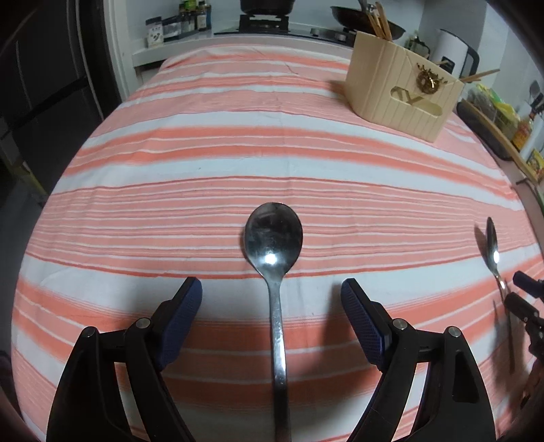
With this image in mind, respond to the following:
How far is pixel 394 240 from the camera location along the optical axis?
142 millimetres

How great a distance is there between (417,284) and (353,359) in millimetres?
75

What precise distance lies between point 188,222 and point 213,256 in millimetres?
32

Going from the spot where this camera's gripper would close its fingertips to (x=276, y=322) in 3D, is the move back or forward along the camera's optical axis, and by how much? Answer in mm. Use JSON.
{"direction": "back", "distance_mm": 23}

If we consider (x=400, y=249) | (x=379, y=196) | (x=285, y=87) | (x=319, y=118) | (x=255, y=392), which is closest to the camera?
(x=255, y=392)

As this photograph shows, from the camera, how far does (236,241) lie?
13.4cm

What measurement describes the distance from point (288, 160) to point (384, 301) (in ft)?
0.45

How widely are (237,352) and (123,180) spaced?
0.17 m

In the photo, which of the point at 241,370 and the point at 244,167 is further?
the point at 244,167

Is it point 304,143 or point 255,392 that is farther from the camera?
point 304,143

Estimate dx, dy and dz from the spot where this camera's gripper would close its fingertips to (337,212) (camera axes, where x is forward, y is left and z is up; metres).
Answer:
(0.022, -0.051, 0.044)

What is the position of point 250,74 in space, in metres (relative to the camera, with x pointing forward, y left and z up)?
(0.310, 0.035, 0.274)

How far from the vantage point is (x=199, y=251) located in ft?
0.42

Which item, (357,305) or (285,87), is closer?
(357,305)

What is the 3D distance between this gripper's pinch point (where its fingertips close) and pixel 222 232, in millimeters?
43

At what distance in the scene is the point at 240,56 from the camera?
0.39 m

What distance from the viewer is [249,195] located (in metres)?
0.15

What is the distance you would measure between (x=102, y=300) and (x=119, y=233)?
5.3 centimetres

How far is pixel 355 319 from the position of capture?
90 millimetres

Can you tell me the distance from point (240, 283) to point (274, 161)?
0.354 ft

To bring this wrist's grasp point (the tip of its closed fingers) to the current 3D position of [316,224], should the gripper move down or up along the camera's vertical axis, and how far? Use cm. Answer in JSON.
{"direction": "up", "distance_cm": 3.5}

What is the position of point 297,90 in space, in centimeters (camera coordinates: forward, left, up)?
(27.4, -4.2, 20.6)

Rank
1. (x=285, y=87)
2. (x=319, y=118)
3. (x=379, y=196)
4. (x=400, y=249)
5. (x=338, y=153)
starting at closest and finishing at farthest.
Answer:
(x=400, y=249) → (x=379, y=196) → (x=338, y=153) → (x=319, y=118) → (x=285, y=87)

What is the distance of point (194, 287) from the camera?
0.10 metres

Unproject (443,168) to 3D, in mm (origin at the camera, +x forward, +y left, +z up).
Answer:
(209, -240, 78)

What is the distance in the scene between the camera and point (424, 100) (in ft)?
0.63

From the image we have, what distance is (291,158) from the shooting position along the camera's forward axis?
18.1cm
